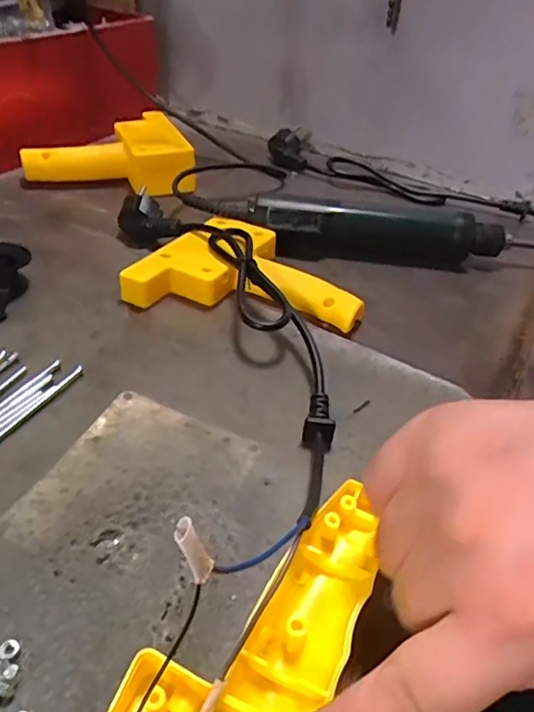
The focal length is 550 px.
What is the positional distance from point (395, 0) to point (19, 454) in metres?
0.537

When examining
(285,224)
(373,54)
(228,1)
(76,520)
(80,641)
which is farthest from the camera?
(228,1)

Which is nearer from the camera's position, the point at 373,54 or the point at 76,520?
the point at 76,520

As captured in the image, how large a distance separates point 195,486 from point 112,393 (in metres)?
0.084

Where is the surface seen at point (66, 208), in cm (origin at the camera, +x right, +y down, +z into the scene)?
(-19.0, -14.0, 51.9)

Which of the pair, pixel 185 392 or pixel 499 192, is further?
pixel 499 192

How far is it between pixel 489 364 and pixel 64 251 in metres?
0.344

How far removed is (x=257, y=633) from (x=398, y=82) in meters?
0.579

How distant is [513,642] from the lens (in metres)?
0.136

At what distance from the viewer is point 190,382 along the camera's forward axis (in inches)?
13.25

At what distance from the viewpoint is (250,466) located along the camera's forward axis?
28.3cm

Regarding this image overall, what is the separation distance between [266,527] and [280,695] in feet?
0.253

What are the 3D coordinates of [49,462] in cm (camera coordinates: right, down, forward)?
(-11.1, 5.4, 27.9)

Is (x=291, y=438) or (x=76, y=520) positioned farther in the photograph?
(x=291, y=438)

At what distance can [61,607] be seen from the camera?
0.221 meters

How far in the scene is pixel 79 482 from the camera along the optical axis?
265 millimetres

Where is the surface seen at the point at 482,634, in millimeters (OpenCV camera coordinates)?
(55, 71, 139)

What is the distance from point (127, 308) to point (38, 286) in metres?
0.078

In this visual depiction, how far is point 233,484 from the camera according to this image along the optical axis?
0.897 ft

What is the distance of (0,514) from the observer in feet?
0.825

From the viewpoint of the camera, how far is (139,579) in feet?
0.745

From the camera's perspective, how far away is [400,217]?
46.2cm

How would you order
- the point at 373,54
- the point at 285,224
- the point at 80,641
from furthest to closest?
the point at 373,54 → the point at 285,224 → the point at 80,641
